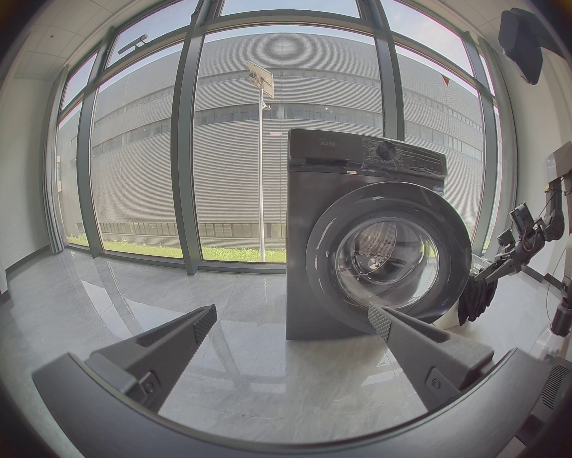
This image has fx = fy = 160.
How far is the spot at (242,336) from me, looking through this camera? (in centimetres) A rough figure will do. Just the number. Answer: 68
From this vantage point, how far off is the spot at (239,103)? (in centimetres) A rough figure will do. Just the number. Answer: 93
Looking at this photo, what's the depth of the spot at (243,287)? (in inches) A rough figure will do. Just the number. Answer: 41
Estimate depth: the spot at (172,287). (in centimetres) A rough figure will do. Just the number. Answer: 98
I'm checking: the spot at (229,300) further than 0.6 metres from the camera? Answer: Yes
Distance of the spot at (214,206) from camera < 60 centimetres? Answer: No
